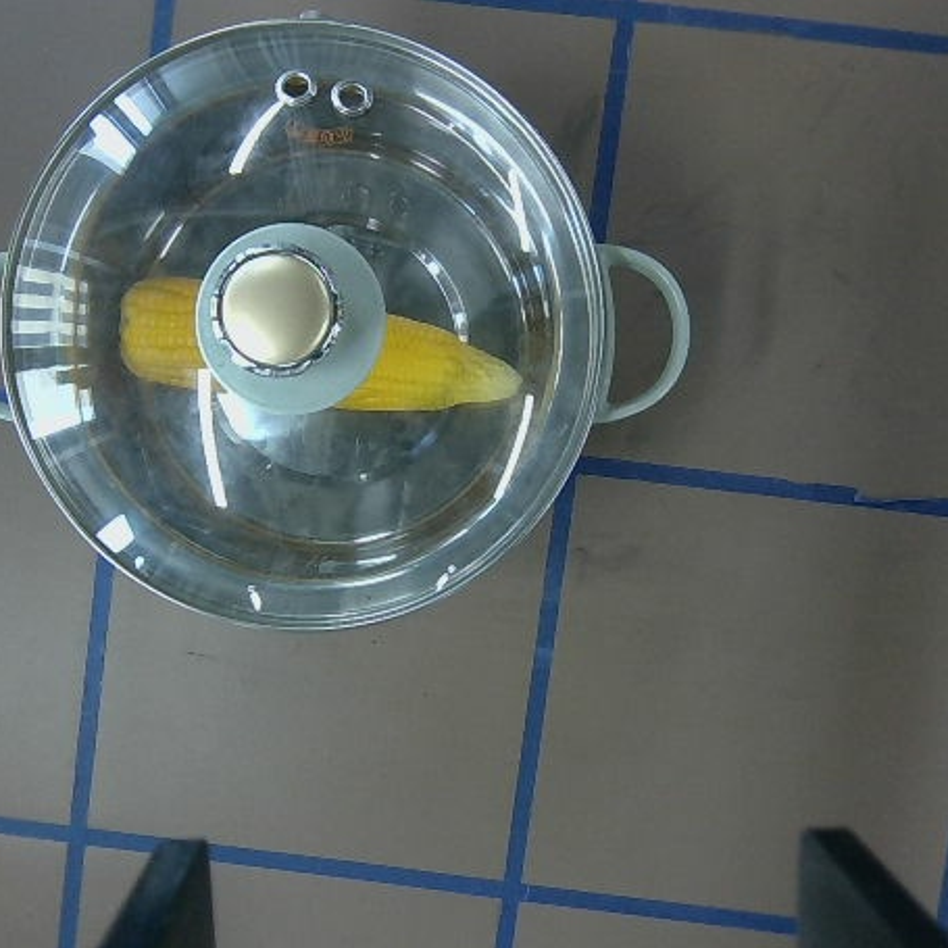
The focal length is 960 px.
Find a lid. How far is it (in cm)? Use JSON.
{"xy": [307, 305], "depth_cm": 32.3}
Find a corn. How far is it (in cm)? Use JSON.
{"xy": [428, 371], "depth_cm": 42.8}
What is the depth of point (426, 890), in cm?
53.3
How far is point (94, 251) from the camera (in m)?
0.404
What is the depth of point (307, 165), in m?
0.439
